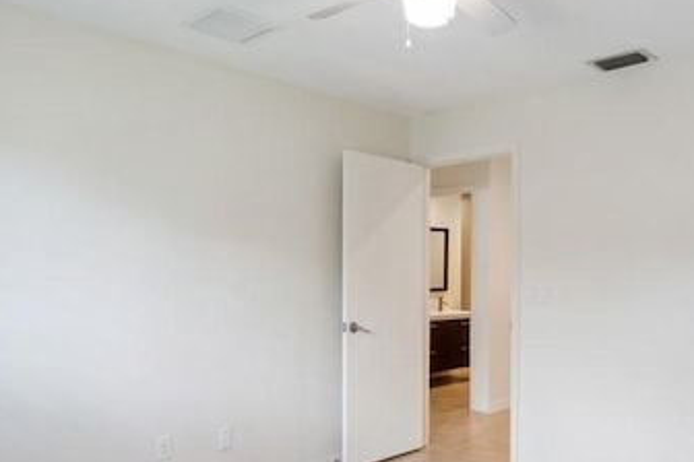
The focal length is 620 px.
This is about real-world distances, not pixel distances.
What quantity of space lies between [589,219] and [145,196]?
2.43m

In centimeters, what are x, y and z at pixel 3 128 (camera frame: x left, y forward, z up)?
(143, 276, 42)

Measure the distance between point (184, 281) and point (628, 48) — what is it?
2548 millimetres

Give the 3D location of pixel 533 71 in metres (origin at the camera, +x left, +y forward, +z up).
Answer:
(-1.05, 3.45, 0.88)

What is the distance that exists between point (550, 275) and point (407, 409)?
1.38 meters

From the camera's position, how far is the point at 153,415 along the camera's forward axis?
10.3 feet

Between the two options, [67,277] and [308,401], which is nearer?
[67,277]

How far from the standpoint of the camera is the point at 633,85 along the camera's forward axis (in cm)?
337

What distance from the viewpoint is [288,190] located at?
3792 mm

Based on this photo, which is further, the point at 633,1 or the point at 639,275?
the point at 639,275

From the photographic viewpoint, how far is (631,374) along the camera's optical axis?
3.27m

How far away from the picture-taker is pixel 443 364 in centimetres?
660

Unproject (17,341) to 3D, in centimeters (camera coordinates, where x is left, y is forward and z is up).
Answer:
(140, 275, -48)

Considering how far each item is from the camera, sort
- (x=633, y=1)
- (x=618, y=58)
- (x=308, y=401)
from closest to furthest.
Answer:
(x=633, y=1) → (x=618, y=58) → (x=308, y=401)

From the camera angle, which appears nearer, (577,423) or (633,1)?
(633,1)

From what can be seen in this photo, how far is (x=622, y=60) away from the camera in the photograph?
3237 mm

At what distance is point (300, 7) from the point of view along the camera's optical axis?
276cm

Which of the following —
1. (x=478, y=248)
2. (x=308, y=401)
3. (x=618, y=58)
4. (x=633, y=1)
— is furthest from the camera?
(x=478, y=248)

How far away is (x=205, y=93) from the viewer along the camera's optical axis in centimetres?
345

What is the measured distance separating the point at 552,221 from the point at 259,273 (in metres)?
1.78

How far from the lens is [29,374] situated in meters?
2.77

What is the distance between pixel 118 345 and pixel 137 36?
1.49 meters

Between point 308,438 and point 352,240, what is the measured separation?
1265mm
